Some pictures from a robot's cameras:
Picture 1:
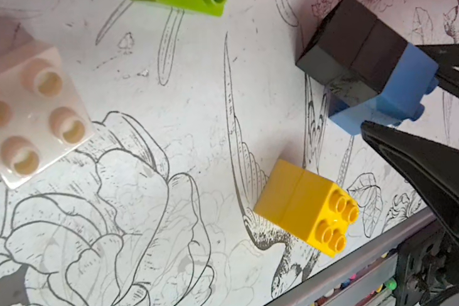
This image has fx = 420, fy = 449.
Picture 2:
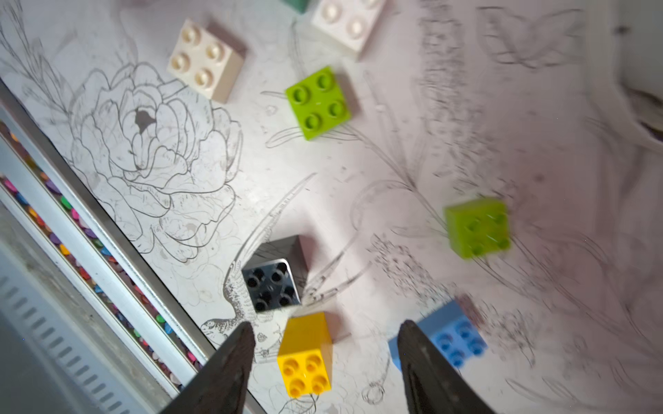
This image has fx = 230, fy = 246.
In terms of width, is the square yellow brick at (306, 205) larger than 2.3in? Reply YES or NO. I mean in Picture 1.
NO
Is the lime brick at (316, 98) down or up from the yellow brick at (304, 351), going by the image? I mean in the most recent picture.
up
